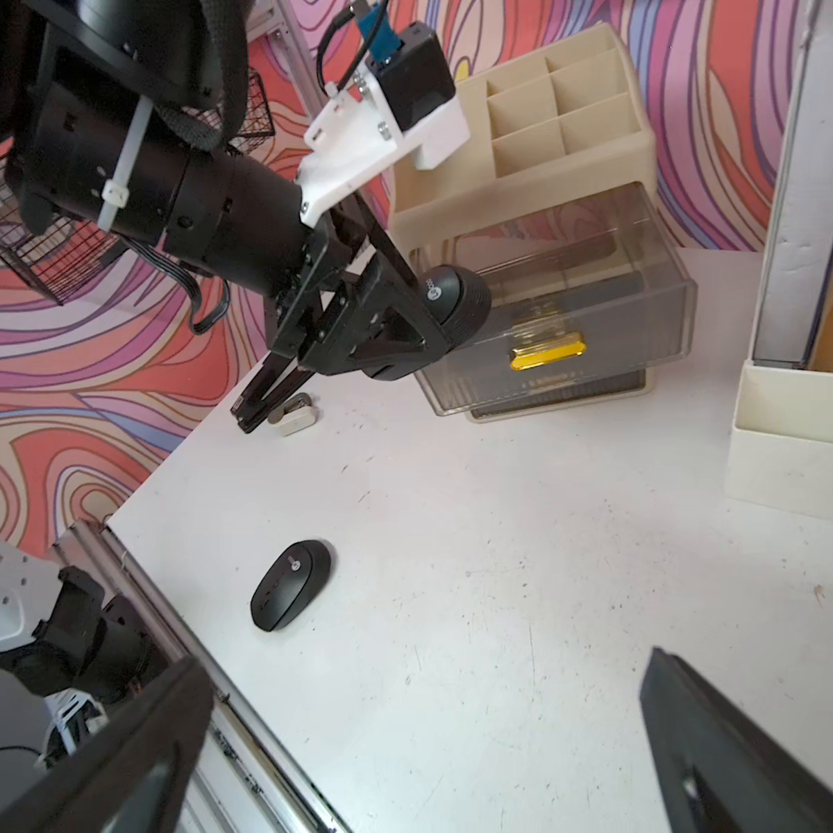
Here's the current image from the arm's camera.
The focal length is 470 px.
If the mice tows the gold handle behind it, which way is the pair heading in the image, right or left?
Left

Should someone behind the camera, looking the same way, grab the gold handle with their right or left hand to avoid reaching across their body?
Right

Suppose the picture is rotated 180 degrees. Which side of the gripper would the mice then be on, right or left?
Right

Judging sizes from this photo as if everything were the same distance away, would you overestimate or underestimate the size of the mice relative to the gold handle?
Underestimate

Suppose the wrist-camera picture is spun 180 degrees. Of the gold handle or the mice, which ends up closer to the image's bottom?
The gold handle

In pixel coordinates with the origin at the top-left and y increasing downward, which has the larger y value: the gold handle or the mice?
The mice

